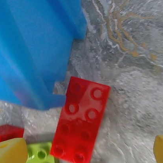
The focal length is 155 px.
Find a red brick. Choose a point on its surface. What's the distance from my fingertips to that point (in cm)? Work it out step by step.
Where the fingertips would meet: pixel (90, 144), depth ≈ 9.3 cm
Red brick: pixel (80, 121), depth ≈ 11.6 cm
Forward = object depth − fingertip depth = 11.6 − 9.3 = 2.3 cm
Right of the fingertips ≈ -0.7 cm
Down from the fingertips ≈ -0.8 cm
Total distance = √(forward² + right² + down²) = √(2.3² + (-0.7)² + (-0.8)²) = 2.5 cm
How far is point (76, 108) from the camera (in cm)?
11.7
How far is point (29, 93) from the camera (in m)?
0.070
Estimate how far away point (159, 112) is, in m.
0.124
